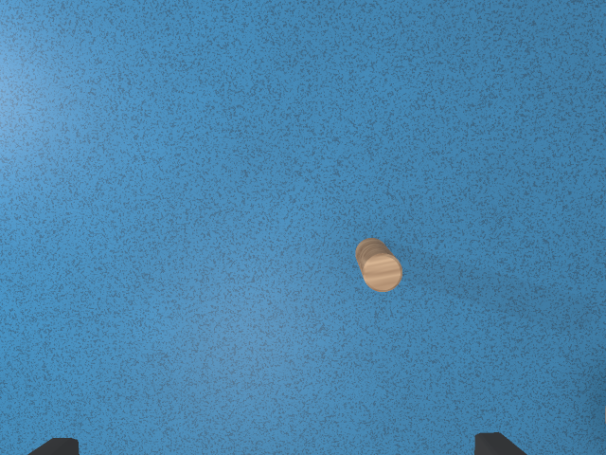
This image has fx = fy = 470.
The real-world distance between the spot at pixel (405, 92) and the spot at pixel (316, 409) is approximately 23.9 centimetres.
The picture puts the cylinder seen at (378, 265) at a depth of 27.1 centimetres.
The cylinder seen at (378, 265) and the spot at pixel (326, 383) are 12.6 centimetres apart.
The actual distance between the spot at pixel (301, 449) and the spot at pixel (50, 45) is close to 34.6 centimetres.
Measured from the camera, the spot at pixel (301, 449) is 35.7 centimetres away.
